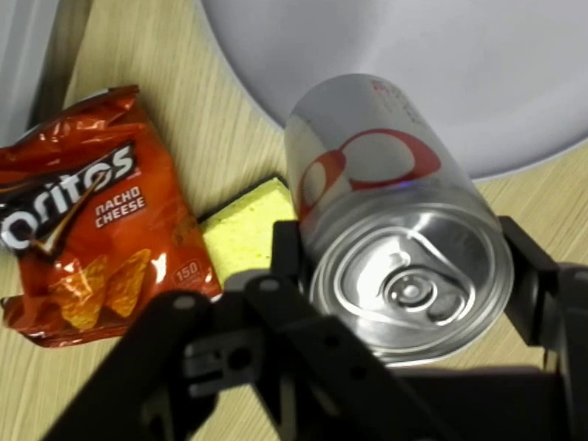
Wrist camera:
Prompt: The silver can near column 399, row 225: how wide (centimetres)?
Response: I'd put it at 5.3 cm.

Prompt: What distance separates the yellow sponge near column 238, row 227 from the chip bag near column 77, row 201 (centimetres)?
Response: It comes to 9.4 cm.

